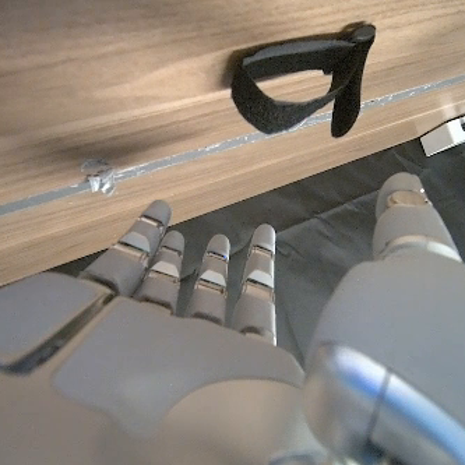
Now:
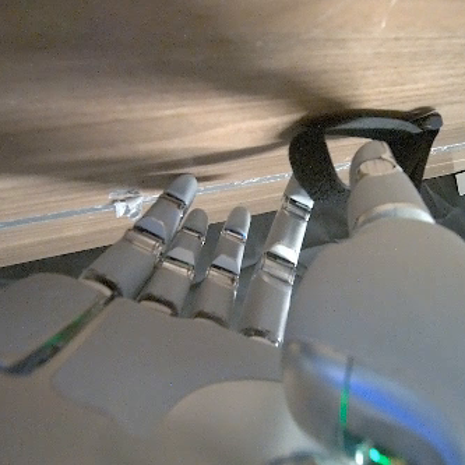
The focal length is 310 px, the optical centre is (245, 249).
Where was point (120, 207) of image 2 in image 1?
[95, 182]
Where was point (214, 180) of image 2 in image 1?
[177, 145]
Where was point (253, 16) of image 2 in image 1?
out of view
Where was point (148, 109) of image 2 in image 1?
[93, 44]
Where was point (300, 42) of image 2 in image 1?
out of view
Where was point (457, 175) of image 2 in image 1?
[421, 138]
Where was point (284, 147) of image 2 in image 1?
[230, 96]
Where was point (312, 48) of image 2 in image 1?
out of view
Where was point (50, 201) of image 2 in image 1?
[28, 177]
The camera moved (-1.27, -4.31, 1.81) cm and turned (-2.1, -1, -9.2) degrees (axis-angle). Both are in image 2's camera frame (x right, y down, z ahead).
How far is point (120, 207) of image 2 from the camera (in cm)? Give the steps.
Same point in image 1: (95, 182)
Lens distortion: small
Corrected for the turn = (95, 182) rotated by (2.1, 1, 9.2) degrees = (114, 148)
Parallax in y = 148 - 207 = -59 px
Pixels from centre = 148 - 249 = -101 px
Depth = (focal length * move down - pixels from centre * move ahead) / parallax = (310 * (-4.31) - (-101) * 1.81) / (-59) = (-1336.1 - (-182.81)) / (-59) = -1153.29 / (-59) = 19.5 cm
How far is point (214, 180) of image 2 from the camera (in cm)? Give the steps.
Same point in image 1: (177, 145)
Lens distortion: small, but non-square pixels can throw off triangulation
Depth by eye ≈ 21.1 cm
